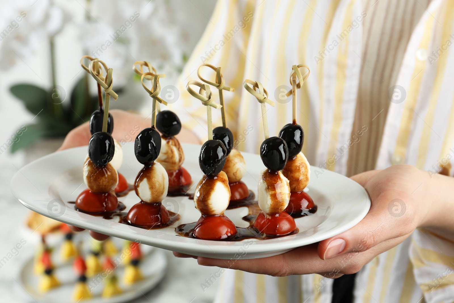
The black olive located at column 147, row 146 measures 1.8 centimetres across.
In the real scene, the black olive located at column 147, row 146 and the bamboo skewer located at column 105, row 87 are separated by 5.2 centimetres, point to point.
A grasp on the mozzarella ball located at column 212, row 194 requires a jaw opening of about 2.4 centimetres.
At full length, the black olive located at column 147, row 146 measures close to 2.6 centimetres.
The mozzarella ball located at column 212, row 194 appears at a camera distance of 37.3 centimetres.
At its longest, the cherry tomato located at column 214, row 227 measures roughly 2.7 centimetres.
